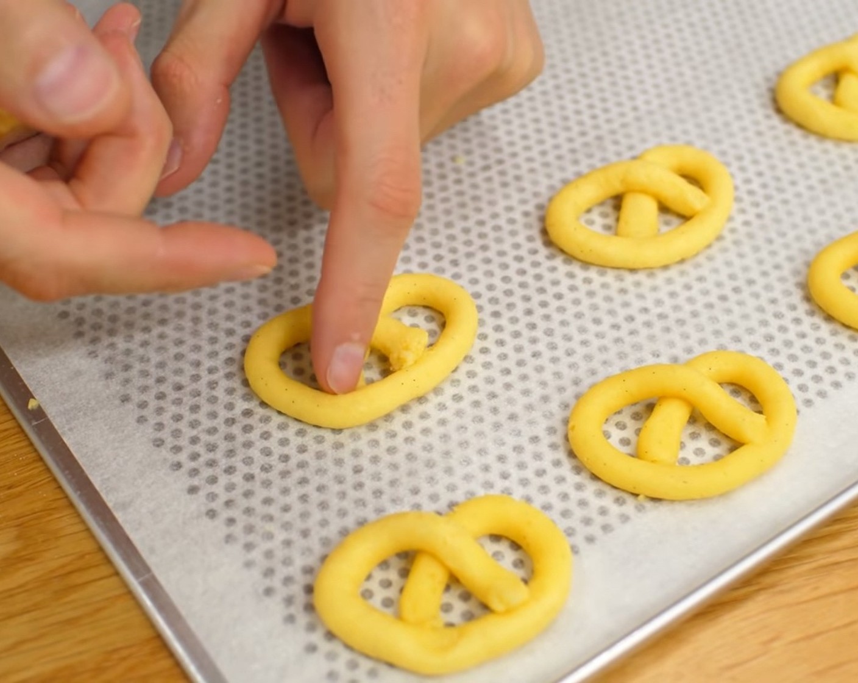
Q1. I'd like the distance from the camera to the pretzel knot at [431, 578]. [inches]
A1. 14.8

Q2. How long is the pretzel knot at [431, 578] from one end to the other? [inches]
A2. 2.4

